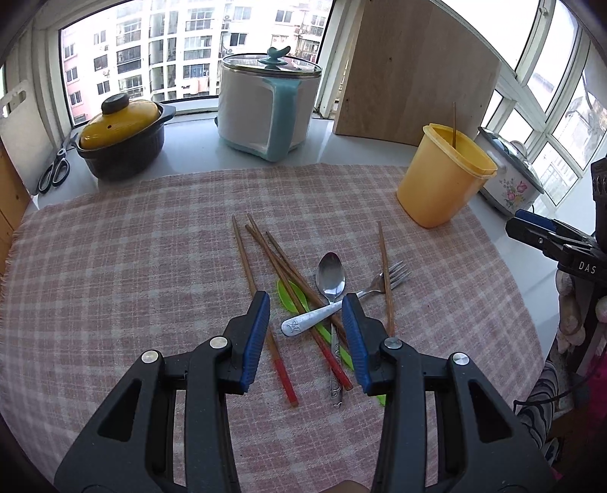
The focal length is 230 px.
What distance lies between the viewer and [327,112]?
51.6cm

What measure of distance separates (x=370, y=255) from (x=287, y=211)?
0.122 meters

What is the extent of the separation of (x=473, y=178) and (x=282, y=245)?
0.268 meters

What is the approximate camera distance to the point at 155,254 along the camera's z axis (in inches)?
8.94

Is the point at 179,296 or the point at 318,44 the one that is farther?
the point at 318,44

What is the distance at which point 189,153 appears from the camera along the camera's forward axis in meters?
0.345

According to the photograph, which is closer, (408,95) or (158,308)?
(158,308)

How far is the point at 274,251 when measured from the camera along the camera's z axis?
266 mm

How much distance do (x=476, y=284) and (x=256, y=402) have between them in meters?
0.358

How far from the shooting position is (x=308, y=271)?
26.1cm

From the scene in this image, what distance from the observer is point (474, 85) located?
0.440 meters

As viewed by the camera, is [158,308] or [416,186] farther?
[416,186]

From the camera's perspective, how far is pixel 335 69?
16.65 inches

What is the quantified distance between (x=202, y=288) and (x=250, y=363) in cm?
17.0

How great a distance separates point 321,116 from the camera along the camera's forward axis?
0.525m

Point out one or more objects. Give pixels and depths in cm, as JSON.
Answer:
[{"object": "fork", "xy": [379, 286], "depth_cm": 26.5}, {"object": "yellow-lidded black pot", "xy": [121, 140], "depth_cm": 22.6}, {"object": "green utensil", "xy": [284, 297], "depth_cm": 23.0}, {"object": "metal spoon", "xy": [331, 273], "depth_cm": 25.6}, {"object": "checked cloth", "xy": [114, 266], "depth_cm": 20.3}]

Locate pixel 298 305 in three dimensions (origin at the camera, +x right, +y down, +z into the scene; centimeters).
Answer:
(-0.6, 6.6, 22.6)

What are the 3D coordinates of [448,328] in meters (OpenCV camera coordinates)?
(0.190, 0.117, 0.249)
